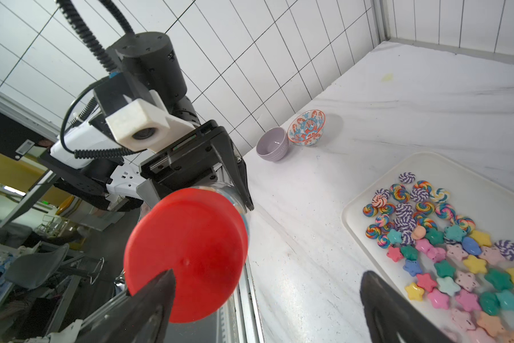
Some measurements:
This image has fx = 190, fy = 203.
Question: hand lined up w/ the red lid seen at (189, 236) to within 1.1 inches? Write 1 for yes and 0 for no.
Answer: 0

